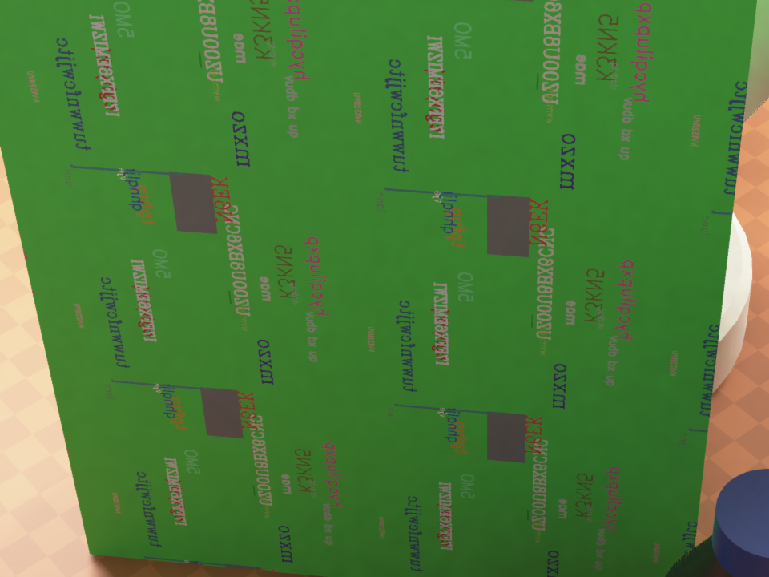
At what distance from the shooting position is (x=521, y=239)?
58.7 cm

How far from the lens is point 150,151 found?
0.584 metres

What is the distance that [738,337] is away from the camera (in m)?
0.765

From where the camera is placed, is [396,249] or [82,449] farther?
[82,449]

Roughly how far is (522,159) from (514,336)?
0.070m

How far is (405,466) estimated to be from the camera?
0.665 metres

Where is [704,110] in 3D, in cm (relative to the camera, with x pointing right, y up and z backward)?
(8.4, 4.7, -54.5)

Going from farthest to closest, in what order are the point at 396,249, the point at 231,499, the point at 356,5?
1. the point at 231,499
2. the point at 396,249
3. the point at 356,5

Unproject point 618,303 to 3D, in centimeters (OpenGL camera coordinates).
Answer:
(6.7, -0.4, -60.0)

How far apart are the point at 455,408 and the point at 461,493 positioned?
0.041 m

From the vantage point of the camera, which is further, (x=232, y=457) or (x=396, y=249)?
(x=232, y=457)

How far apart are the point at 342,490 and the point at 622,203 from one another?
0.160 meters

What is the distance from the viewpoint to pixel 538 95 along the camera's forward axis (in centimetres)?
54.9

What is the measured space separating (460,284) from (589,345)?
1.74 inches

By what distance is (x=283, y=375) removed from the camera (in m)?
0.643

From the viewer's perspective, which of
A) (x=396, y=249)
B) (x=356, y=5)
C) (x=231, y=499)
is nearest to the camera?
(x=356, y=5)

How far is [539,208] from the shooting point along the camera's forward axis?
578 millimetres

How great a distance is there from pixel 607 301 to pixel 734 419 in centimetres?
17.6

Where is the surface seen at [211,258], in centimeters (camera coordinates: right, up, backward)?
(-5.1, 0.9, -61.0)

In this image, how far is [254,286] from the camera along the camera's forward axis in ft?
2.022

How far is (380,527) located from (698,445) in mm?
115

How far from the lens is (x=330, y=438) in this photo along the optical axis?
661 millimetres

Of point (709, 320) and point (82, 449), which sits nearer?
point (709, 320)
